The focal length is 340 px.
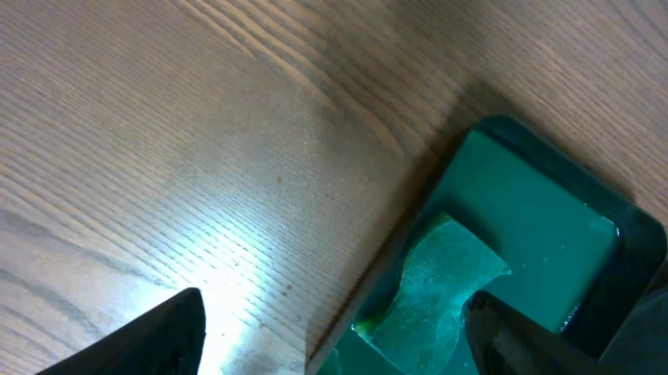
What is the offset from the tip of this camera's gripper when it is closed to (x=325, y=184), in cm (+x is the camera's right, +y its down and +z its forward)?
(-0.8, -3.6, 17.3)

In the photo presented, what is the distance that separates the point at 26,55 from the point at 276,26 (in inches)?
7.04

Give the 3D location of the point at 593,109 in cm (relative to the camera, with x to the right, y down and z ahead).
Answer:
(21.8, -6.7, 28.5)

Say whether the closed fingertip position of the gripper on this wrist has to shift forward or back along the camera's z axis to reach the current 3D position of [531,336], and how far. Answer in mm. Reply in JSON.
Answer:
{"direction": "back", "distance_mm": 28}

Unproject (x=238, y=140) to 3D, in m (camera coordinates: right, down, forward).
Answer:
(-0.075, -0.037, 0.259)

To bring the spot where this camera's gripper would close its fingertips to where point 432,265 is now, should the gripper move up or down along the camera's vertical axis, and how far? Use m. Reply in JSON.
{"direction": "down", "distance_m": 0.024}

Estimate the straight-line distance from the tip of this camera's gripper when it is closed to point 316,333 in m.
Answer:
0.20

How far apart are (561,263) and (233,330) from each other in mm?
281

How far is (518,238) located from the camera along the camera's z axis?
28.4 centimetres

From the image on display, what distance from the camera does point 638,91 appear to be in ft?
0.94

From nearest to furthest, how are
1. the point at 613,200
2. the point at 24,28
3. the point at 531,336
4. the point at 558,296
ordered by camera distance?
the point at 531,336, the point at 24,28, the point at 613,200, the point at 558,296

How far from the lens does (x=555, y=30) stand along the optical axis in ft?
0.91

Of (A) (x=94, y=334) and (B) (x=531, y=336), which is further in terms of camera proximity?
(A) (x=94, y=334)

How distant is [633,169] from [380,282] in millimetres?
243

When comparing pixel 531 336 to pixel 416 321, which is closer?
pixel 531 336

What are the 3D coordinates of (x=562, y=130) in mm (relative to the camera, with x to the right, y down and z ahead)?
(190, -48, 284)

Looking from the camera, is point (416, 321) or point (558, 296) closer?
point (416, 321)

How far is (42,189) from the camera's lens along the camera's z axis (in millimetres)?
248

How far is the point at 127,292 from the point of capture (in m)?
0.26

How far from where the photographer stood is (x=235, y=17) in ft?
0.83

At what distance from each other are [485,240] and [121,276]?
0.29 meters

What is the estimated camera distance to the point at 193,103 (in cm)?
25.4

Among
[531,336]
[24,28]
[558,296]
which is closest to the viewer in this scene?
[531,336]

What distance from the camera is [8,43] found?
0.24m

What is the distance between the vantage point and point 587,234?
0.951 ft

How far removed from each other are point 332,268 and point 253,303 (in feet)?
0.23

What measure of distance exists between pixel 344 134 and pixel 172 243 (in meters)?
0.16
